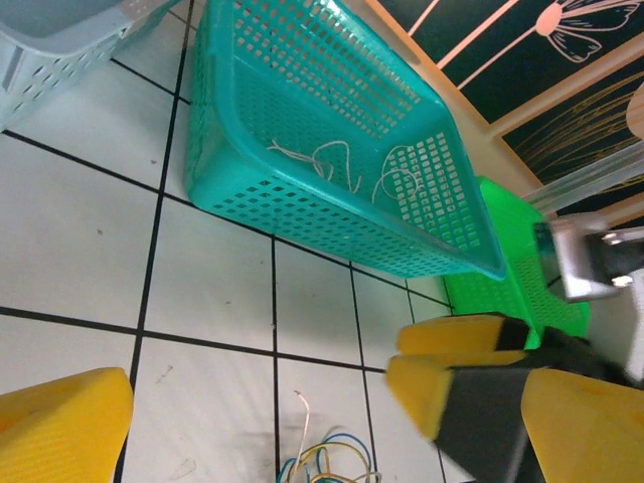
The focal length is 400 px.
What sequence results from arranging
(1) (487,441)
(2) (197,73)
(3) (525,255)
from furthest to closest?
1. (3) (525,255)
2. (2) (197,73)
3. (1) (487,441)

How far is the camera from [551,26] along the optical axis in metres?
0.512

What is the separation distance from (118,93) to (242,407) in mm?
236

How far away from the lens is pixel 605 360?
184mm

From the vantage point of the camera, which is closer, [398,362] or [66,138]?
[398,362]

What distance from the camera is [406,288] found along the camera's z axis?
0.464 meters

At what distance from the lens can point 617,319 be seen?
181 millimetres

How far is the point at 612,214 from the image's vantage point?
2.448 ft

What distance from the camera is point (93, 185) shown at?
24.3cm

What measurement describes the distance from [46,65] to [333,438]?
0.293 meters

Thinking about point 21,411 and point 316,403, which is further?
point 316,403

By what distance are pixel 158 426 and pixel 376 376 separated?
20.4cm

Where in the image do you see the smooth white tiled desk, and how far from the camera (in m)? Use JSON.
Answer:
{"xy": [81, 243], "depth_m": 0.225}

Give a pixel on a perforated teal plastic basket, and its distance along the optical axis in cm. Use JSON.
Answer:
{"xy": [302, 216], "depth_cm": 29.2}

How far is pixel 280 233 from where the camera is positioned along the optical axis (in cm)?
33.1

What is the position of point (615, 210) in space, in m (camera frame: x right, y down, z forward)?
(0.558, -0.062, 0.745)

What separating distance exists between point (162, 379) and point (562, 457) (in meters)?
0.205

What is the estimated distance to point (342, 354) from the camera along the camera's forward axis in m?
0.342

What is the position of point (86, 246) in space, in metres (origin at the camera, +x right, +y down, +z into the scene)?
(-0.134, 0.001, 0.226)
